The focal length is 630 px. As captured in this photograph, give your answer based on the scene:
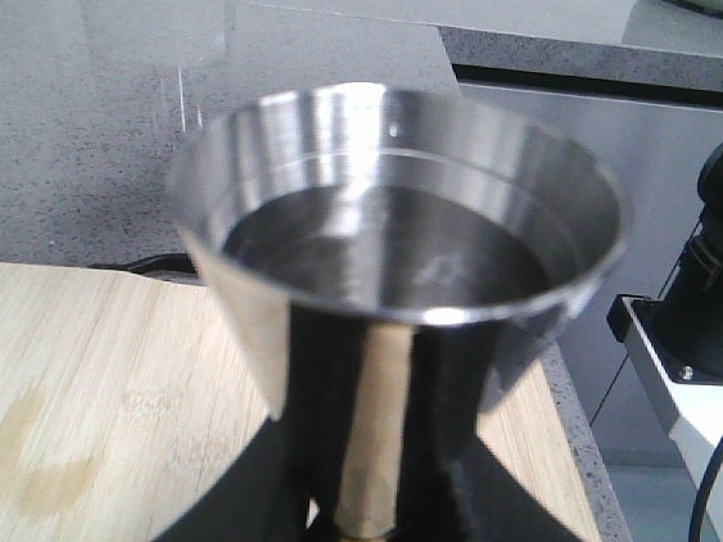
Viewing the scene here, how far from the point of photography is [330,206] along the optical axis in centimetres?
9.2

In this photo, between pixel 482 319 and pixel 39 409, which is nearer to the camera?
pixel 482 319

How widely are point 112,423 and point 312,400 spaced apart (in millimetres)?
182

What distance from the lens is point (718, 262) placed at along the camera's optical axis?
1.281 ft

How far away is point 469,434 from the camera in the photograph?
73 mm

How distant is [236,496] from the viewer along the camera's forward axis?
0.247ft

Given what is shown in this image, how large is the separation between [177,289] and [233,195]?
0.674ft

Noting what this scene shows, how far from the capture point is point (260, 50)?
1.844ft

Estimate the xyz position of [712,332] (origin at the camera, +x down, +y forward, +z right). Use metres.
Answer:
(0.039, 0.408, 0.224)

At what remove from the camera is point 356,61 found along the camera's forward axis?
57.6 centimetres

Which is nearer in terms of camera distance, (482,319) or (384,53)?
(482,319)

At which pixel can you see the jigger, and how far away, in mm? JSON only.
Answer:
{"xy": [397, 262], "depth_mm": 92}

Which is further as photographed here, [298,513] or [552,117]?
[552,117]

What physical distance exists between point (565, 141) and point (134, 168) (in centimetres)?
34.4

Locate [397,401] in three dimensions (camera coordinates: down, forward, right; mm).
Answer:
(12, 59, 3)

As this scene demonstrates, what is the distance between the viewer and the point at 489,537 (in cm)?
6.9

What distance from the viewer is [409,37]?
64.1 centimetres

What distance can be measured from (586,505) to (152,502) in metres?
0.142
